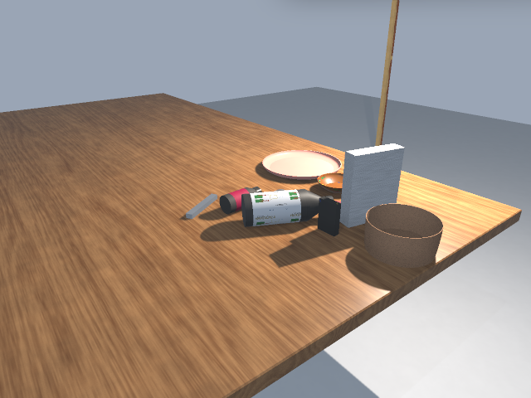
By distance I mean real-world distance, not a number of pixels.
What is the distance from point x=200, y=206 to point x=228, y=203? 7.3 cm
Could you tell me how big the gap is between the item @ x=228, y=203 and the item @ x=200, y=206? 3.6 cm
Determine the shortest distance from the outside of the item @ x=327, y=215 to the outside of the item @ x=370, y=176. 3.4 cm
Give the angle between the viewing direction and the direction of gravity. 65 deg
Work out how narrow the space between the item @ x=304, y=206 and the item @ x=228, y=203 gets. 1.9 cm
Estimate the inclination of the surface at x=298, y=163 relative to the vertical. 90 deg
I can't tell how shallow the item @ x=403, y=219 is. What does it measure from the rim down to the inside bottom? 5.3 cm
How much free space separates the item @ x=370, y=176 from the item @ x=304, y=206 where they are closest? 1.4 cm
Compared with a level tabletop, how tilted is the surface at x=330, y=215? 90 deg
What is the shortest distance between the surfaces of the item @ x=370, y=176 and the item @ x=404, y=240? 3.7 cm
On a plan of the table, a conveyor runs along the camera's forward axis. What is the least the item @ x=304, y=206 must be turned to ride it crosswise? 11 deg
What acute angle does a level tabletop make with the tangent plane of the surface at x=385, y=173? 90 deg
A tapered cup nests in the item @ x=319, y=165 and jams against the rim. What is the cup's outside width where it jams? 21.6 cm
